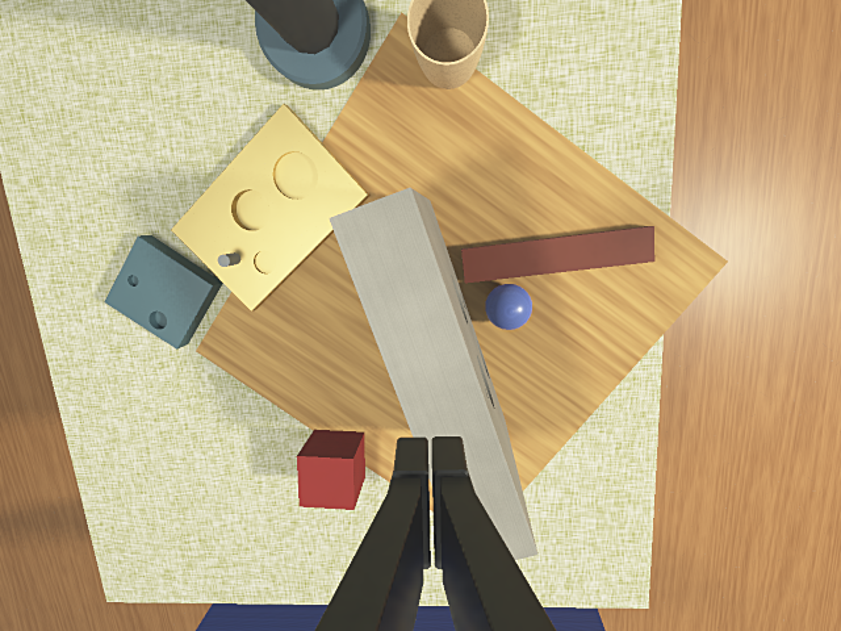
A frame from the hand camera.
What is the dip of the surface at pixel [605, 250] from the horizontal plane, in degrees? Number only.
0
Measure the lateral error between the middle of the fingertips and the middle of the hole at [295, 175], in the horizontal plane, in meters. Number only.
0.17
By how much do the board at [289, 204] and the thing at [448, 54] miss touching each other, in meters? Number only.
0.10
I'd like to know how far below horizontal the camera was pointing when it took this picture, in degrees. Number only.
77
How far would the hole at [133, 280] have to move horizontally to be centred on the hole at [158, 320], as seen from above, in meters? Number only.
0.04
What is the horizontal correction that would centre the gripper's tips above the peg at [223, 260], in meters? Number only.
0.19
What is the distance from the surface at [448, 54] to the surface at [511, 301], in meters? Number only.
0.21
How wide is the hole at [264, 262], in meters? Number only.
0.02
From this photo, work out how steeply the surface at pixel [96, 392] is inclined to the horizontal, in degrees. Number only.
0
